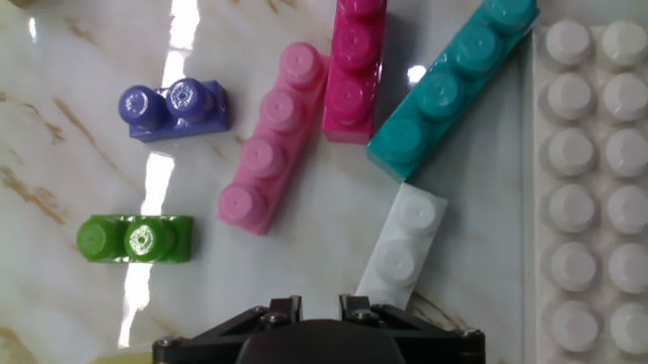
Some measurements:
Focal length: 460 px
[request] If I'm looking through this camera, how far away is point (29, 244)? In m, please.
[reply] 0.329
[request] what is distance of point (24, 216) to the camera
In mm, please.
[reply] 332
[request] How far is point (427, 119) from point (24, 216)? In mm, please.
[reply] 291
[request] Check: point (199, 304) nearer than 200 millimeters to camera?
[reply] no
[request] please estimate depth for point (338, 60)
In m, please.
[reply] 0.267
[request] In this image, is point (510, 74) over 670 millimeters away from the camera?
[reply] no
